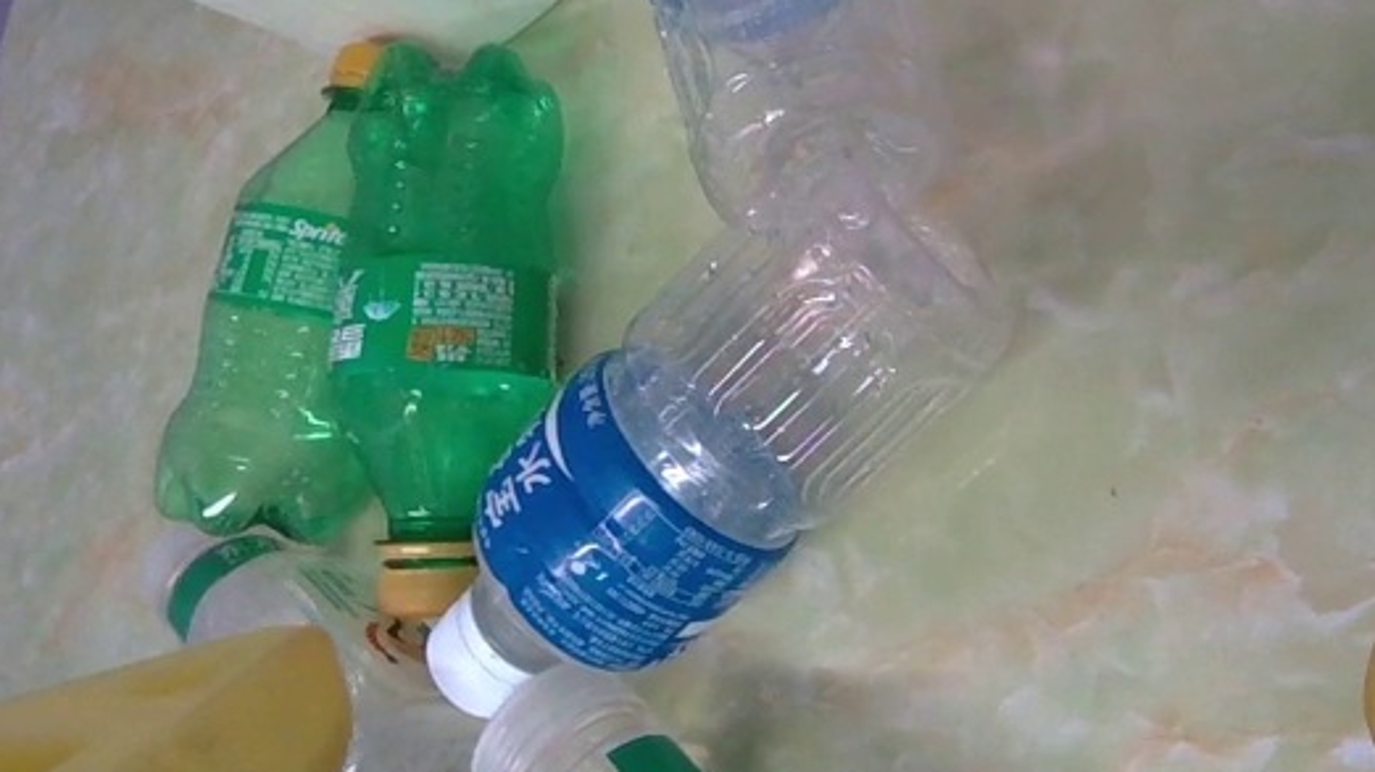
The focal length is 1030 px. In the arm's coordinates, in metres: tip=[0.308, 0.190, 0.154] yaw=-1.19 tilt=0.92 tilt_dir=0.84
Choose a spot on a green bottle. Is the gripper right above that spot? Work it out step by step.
Green bottle: pixel (449, 291)
Spot straight below the gripper: (1206, 646)
Offset right in the image ≈ -0.173 m
Offset up in the image ≈ 0.093 m
Image right, in the arm's axes = (cos(yaw), sin(yaw)) = (cos(-1.19), sin(-1.19)) = (0.372, -0.928)
Image up, in the arm's axes = (-sin(yaw), cos(yaw)) = (0.928, 0.372)
Move = offset right * image right + offset up * image up = -0.173 * (0.372, -0.928) + 0.093 * (0.928, 0.372) = (0.022, 0.195) m
Goal = tip + move = (0.308, 0.190) + (0.022, 0.195) = (0.330, 0.385) m
Length of the move = sqrt(0.022^2 + 0.195^2) = 0.196 m
Lined up (within 0.02 m)? 0.196 >= 0.02, so no
